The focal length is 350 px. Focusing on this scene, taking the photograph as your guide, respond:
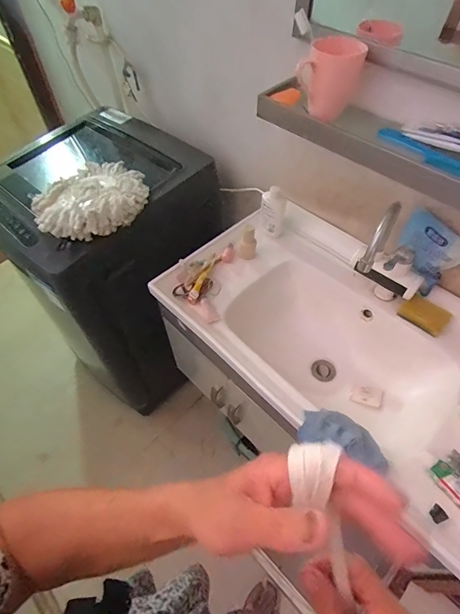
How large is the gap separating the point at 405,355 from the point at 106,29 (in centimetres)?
147.2

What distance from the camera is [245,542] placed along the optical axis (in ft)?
0.696

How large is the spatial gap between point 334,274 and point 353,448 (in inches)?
18.56

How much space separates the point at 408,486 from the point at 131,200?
793 mm

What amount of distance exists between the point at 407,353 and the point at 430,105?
1.582 feet

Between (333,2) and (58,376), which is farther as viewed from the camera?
(58,376)

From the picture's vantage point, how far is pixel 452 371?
0.700 meters

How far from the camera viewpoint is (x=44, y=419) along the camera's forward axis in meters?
1.630

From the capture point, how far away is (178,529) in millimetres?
268

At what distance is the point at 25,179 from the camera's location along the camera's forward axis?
44.97 inches

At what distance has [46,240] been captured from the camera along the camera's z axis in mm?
837

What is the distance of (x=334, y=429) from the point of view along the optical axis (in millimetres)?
599

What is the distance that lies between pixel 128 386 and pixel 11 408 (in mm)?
601

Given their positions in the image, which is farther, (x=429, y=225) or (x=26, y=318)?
(x=26, y=318)

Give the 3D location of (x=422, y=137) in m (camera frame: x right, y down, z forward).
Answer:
(0.338, -0.296, 0.617)

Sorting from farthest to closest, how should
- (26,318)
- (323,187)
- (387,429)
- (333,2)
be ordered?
(26,318), (333,2), (323,187), (387,429)

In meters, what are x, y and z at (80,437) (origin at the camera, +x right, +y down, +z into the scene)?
(-0.680, 0.594, 1.603)

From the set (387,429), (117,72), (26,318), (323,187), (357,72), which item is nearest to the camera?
(357,72)

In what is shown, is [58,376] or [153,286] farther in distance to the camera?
[58,376]

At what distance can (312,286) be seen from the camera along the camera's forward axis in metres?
0.922

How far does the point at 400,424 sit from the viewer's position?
27.55 inches

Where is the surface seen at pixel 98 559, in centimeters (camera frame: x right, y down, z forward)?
(-10.8, 20.8, 29.0)

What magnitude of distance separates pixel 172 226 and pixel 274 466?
88.8 centimetres
